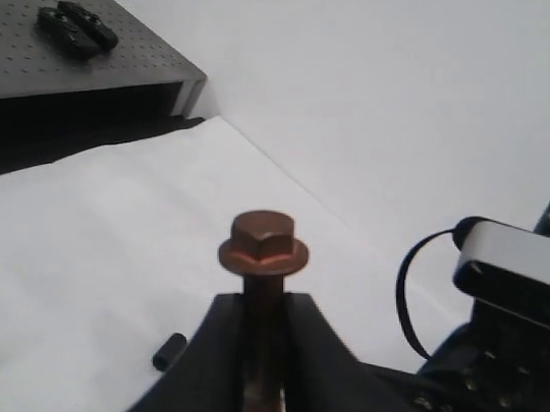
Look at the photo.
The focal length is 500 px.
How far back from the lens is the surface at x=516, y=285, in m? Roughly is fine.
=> 0.20 meters.
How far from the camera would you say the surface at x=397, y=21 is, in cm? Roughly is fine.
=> 71 centimeters.
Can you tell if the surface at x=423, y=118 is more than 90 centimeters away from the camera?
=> No.
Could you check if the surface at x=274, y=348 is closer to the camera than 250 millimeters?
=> Yes.
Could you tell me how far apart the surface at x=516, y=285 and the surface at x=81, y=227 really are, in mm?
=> 435 millimeters.
